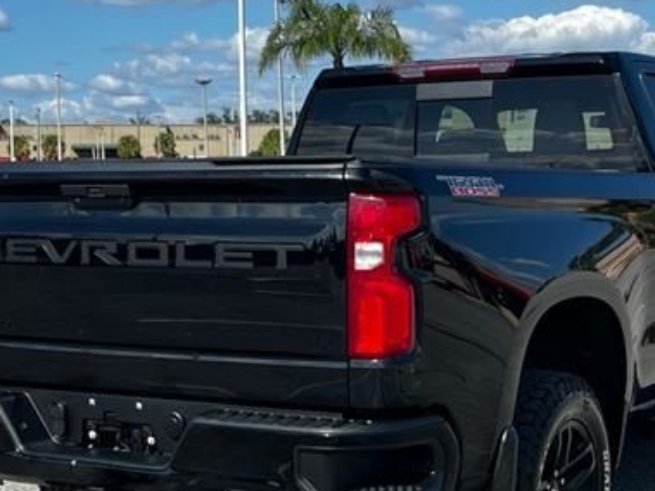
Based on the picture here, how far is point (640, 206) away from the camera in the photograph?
453 cm

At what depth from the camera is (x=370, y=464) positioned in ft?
10.6

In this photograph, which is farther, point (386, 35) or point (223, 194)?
point (386, 35)

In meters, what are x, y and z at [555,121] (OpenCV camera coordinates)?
(0.96, -0.52, 5.00)

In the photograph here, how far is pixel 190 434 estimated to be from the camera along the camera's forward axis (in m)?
3.43

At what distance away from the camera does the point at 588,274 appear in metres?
4.07

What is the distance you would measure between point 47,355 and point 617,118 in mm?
2509

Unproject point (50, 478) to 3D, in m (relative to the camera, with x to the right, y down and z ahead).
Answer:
(-0.84, 0.71, 3.70)

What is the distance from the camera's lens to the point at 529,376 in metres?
3.98

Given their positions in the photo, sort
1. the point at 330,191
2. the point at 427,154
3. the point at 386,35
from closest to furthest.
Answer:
1. the point at 330,191
2. the point at 427,154
3. the point at 386,35

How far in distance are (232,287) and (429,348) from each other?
0.58 metres

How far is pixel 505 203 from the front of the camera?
3727mm

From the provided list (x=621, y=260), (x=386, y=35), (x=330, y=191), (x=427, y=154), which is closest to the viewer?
(x=330, y=191)

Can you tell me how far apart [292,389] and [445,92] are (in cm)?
229

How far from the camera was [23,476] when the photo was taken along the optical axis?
375 centimetres

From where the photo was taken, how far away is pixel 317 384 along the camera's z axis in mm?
3306

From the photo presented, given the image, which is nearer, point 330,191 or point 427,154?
point 330,191

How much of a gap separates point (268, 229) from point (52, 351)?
34.3 inches

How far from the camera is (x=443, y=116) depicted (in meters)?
5.30

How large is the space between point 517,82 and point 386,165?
197 centimetres

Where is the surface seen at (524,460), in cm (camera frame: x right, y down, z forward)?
(62, 68, 376)

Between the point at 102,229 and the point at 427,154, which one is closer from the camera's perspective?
the point at 102,229

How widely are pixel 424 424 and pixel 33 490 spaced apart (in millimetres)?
3144
